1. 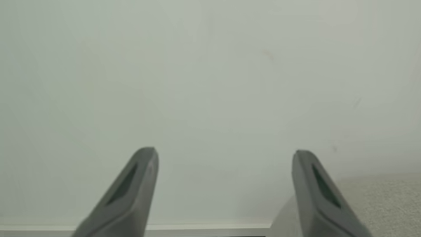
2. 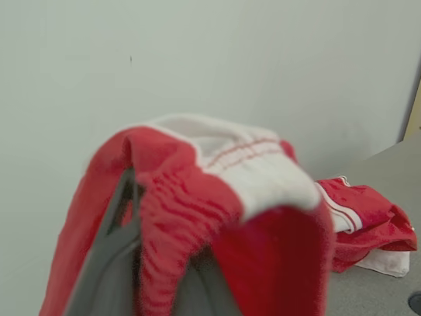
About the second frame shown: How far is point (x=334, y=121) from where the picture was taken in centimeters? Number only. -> 122.2
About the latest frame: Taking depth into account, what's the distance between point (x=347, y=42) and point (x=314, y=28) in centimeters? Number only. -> 17.7
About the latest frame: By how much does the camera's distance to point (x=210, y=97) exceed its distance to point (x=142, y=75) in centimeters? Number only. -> 14.6
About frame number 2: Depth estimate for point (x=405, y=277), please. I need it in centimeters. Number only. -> 59.2
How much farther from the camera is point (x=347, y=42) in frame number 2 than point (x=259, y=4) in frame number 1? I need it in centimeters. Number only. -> 57.4
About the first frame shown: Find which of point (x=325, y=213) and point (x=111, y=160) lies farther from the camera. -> point (x=111, y=160)
